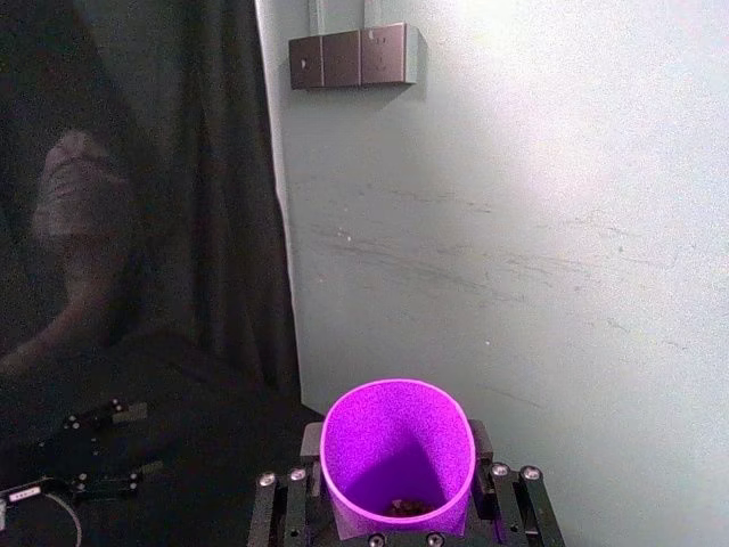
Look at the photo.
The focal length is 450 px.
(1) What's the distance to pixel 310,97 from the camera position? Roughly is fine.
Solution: 0.90 m
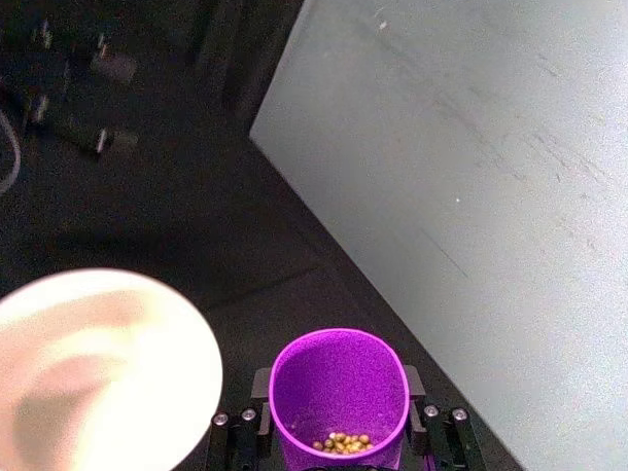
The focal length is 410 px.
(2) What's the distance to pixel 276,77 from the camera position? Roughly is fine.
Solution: 0.94 m
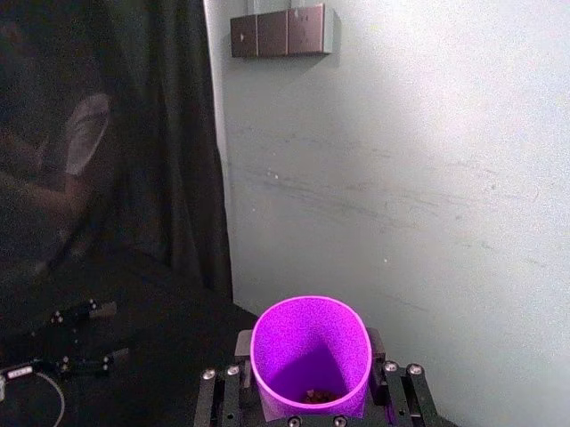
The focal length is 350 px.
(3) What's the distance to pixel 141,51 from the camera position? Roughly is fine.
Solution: 0.83 m
